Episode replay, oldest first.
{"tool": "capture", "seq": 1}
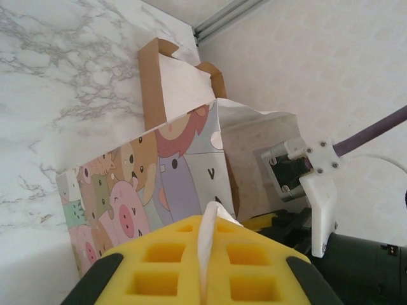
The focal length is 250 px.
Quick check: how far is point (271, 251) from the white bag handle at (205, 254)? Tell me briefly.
The white bag handle at (205, 254) lies at a distance from point (271, 251) of about 18 millimeters.
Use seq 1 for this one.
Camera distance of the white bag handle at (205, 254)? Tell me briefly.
The camera sees the white bag handle at (205, 254) at a depth of 65 millimeters.
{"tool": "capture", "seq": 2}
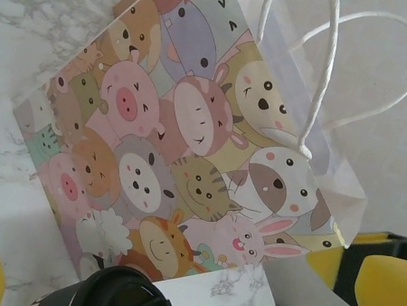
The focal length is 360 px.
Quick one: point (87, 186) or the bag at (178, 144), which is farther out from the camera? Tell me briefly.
Between the bag at (178, 144) and point (87, 186), the more distant from the lens is point (87, 186).
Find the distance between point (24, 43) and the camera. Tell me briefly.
Along the camera's viewing axis, point (24, 43) is 400 millimeters out.
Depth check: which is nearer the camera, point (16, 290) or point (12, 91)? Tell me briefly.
Of point (16, 290) and point (12, 91), the lower depth value goes to point (16, 290).
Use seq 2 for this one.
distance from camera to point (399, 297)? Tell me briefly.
Seen from the camera, point (399, 297) lies at a depth of 80 millimeters.
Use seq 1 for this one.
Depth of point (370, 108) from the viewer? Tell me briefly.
Point (370, 108) sits 501 millimeters from the camera.
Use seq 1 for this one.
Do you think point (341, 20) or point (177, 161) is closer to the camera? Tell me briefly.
Looking at point (341, 20) and point (177, 161), what sits nearer the lens is point (177, 161).
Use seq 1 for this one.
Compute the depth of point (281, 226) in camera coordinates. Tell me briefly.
The camera is separated from point (281, 226) by 203 millimeters.
